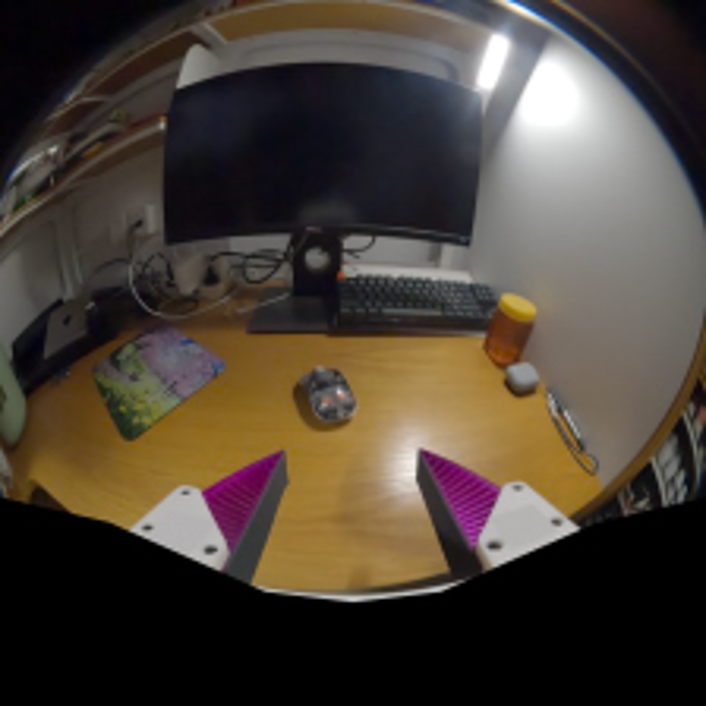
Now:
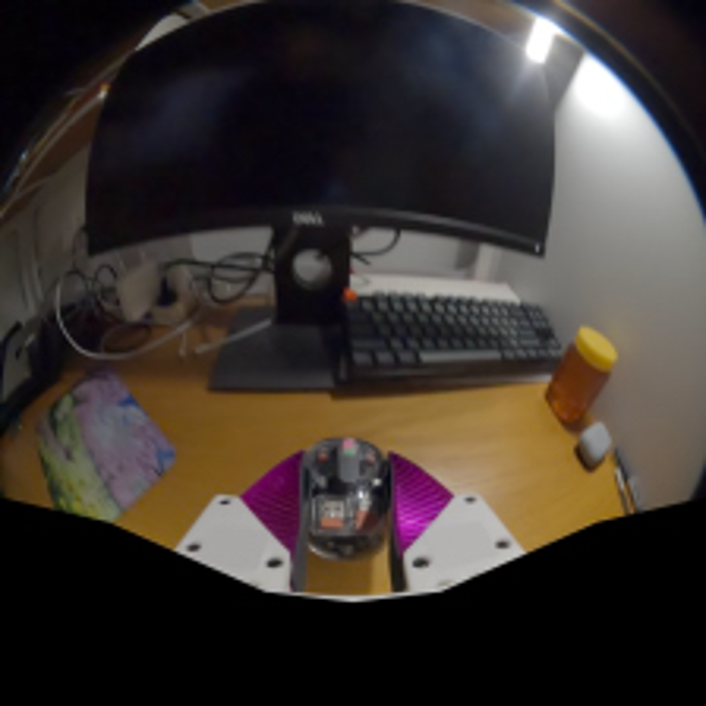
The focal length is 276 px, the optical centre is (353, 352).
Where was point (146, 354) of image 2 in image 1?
[197, 316]
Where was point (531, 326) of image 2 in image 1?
[474, 297]
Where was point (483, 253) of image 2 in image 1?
[445, 250]
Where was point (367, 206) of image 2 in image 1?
[346, 221]
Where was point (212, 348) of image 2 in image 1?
[249, 310]
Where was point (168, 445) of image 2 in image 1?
[221, 361]
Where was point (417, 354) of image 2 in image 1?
[380, 309]
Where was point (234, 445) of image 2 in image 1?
[265, 359]
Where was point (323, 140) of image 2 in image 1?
[321, 184]
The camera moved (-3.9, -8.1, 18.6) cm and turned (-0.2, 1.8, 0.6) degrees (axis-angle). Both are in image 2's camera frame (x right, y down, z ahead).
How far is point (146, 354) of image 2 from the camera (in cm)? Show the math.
In image 1: (197, 316)
Lens distortion: too large to triangulate
Depth by eye ~ 33.7 cm
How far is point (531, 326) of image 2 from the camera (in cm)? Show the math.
In image 1: (474, 297)
Lens distortion: too large to triangulate
Depth by eye ~ 37.3 cm
